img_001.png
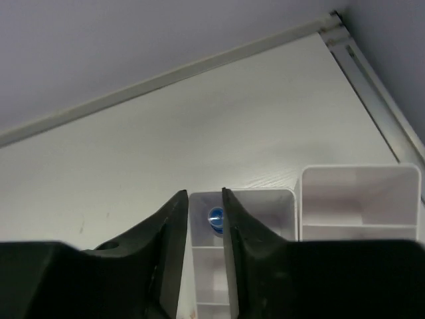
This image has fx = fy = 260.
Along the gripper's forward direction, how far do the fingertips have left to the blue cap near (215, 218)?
Ignoring sideways offset, the blue cap near (215, 218) is ahead of the fingertips along the gripper's pointing direction by 26 millimeters.

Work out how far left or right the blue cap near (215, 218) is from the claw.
In the left-right direction, the blue cap near (215, 218) is displaced from the claw by 7 millimeters right.

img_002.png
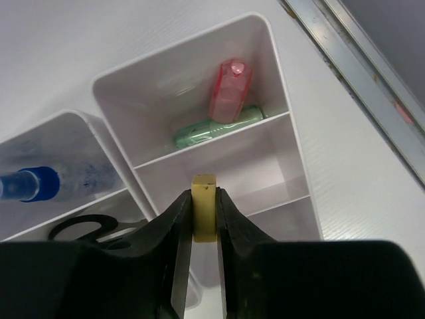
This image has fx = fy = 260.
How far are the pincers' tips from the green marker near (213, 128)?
The distance from the fingertips to the green marker near (213, 128) is 107 millimeters.

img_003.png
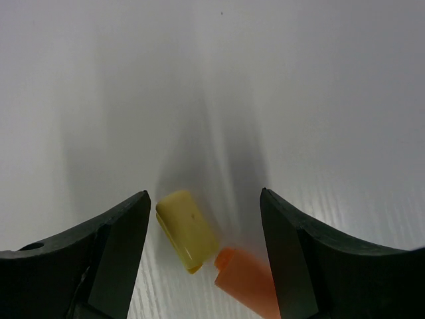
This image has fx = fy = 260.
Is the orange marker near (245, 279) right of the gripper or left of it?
For alignment with the orange marker near (245, 279), the direction of travel is right.

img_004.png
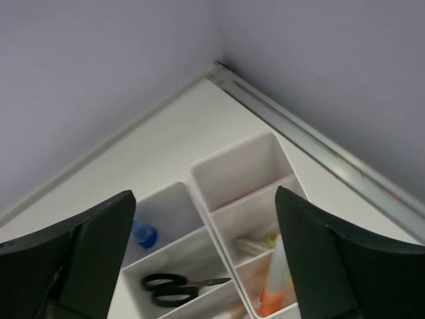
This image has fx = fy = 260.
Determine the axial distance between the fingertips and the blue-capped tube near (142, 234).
The blue-capped tube near (142, 234) lies ahead of the gripper tips, along the gripper axis, by 32 millimeters.

